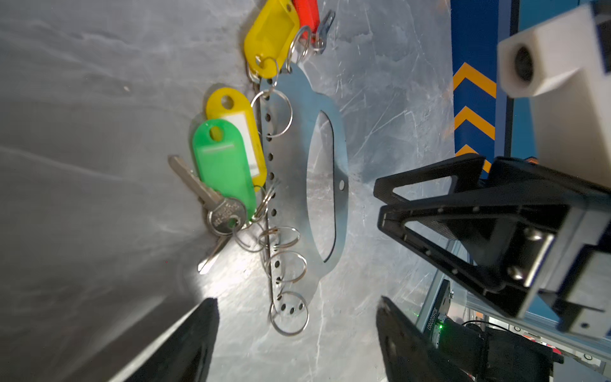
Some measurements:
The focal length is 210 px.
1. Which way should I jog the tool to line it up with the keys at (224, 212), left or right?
The answer is left.
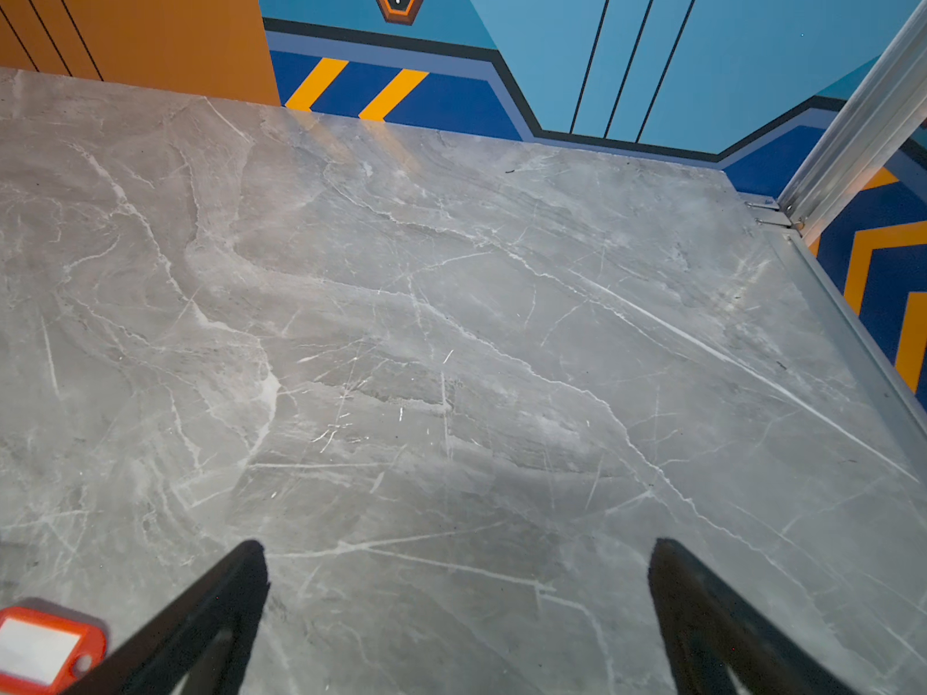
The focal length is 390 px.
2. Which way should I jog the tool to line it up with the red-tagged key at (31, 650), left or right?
The answer is left.
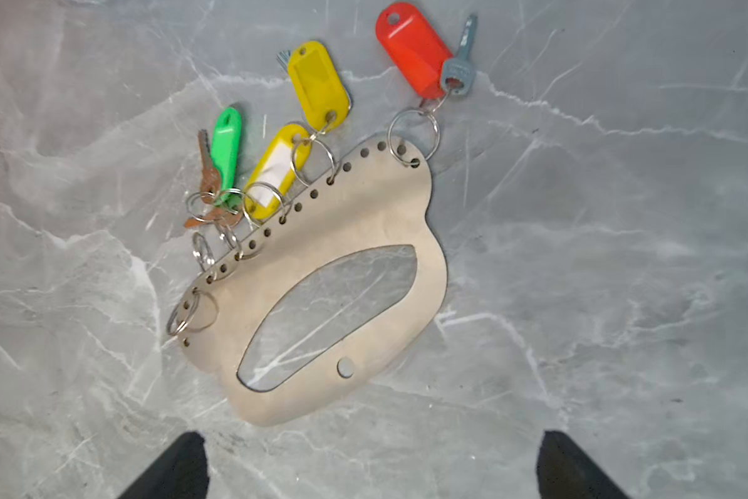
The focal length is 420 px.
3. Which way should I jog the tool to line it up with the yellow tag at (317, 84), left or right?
The answer is left.
